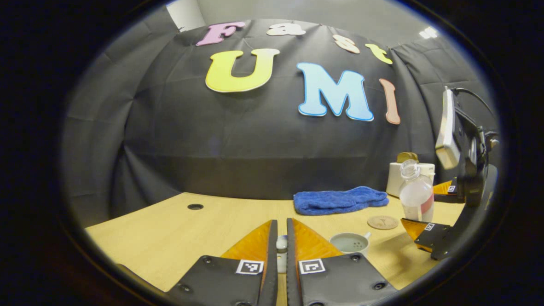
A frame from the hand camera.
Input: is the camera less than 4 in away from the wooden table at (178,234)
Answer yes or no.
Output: No
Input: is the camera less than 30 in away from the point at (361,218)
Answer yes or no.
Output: Yes
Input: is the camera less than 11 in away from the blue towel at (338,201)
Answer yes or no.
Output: No
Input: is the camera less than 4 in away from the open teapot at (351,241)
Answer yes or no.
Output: No
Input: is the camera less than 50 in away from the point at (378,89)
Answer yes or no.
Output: Yes
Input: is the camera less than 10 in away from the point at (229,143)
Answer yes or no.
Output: No
